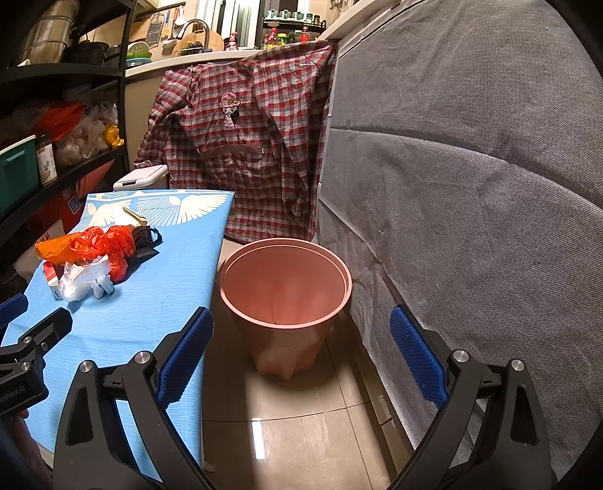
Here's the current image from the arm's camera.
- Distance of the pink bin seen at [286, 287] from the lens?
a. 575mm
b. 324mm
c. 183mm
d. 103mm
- a
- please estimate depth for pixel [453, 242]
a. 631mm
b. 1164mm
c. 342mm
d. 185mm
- d
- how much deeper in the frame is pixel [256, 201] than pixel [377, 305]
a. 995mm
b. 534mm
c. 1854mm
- b
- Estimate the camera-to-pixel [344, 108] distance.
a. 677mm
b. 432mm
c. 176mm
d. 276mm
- b
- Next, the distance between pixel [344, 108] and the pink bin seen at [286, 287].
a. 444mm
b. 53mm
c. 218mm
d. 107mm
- a
